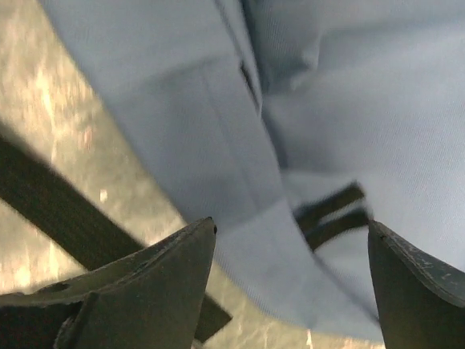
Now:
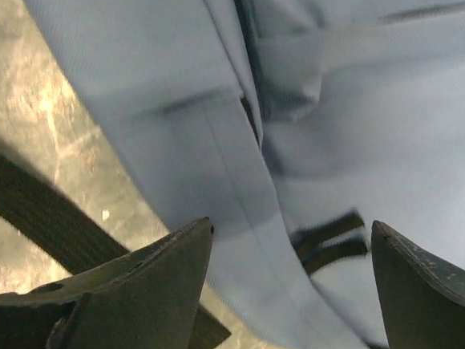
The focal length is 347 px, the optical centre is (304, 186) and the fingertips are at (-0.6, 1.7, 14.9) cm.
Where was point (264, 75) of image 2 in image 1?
[262, 43]
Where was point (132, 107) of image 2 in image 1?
[132, 74]
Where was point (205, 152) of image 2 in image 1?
[207, 127]
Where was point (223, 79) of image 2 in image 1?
[221, 44]
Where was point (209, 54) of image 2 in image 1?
[206, 19]
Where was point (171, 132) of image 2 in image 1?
[173, 101]
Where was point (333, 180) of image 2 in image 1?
[334, 152]
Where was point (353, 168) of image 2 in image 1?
[353, 139]
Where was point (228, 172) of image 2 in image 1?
[231, 151]
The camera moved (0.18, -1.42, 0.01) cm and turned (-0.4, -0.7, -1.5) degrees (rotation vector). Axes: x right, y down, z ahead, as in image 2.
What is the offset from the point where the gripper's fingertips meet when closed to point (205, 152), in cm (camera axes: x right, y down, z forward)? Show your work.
Same point in image 1: (207, 127)
Lens distortion: small
Corrected for the turn = (207, 127) rotated by (0.4, 0.7, 1.5) degrees = (213, 122)
Disparity in y = 122 - 152 = -30 px
Pixels from centre = 122 - 186 = -64 px
Depth = (focal length * move down - pixels from centre * move ahead) / disparity = (347 * (-1.42) - (-64) * 0.01) / (-30) = (-492.74 - (-0.64)) / (-30) = -492.1 / (-30) = 16.4 cm
Right of the camera = (x - centre x) * depth / focal length = (205 - 304) * 16.4 / 347 = -4.7 cm
Down from the camera = (y - centre y) * depth / focal length = (152 - 186) * 16.4 / 347 = -1.6 cm
From the fingertips = (right, down, depth) - fingertips = (-4.7, -1.6, 16.4) - (-0.6, 1.7, 14.9) = (-4.1, -3.3, 1.5) cm
Between the fingers? no
